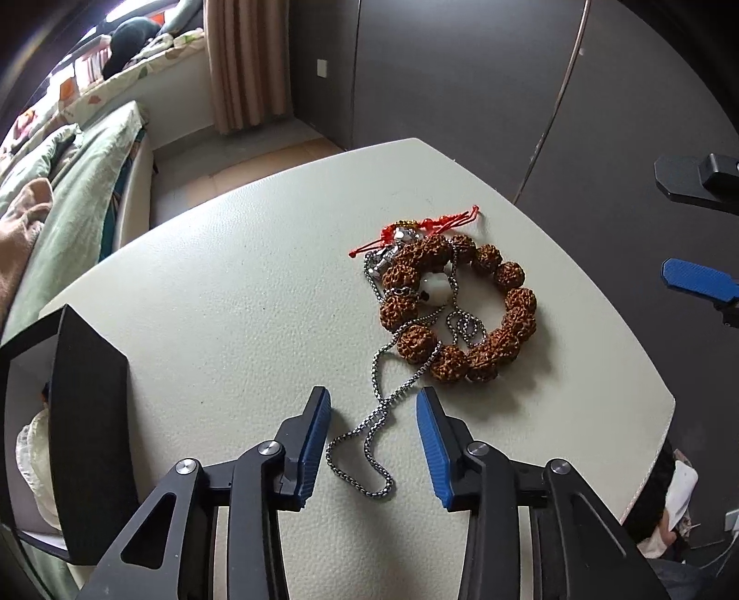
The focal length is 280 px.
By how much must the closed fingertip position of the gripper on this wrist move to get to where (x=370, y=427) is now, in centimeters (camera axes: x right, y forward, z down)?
(0.0, -1.1, 1.2)

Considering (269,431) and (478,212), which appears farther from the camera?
(478,212)

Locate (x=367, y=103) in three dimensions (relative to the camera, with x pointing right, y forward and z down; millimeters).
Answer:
(-13, 768, -750)

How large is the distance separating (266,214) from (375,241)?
8.6cm

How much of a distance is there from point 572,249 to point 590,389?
18.68 inches

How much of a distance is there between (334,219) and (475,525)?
0.184m

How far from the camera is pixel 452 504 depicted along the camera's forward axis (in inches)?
2.49

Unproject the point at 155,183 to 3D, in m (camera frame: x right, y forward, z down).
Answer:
(-1.032, 0.944, -0.655)

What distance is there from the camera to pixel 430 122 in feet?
2.010

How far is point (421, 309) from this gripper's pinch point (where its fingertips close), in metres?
0.052

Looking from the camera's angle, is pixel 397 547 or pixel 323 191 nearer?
pixel 397 547

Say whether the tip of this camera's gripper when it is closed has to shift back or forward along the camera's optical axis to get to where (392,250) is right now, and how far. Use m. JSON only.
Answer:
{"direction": "forward", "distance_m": 0.029}

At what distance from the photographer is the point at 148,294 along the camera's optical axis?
5.72 inches

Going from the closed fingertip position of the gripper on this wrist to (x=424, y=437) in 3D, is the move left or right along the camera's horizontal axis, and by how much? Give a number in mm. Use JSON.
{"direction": "right", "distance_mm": 20}

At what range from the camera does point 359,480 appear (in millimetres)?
107

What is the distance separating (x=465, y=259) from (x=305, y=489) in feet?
0.472

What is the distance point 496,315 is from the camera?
153mm

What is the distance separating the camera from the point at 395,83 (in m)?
0.618

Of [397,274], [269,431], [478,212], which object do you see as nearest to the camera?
[269,431]

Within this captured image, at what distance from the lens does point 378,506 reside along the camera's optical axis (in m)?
0.102

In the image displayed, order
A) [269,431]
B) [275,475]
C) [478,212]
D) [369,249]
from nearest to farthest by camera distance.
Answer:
[275,475]
[269,431]
[369,249]
[478,212]

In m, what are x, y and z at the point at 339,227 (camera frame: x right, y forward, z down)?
(-0.021, 0.181, -0.062)

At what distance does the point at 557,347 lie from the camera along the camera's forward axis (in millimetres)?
143

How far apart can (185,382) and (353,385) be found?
0.088 m

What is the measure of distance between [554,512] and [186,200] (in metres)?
1.252

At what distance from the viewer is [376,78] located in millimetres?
662

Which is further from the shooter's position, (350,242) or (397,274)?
(350,242)
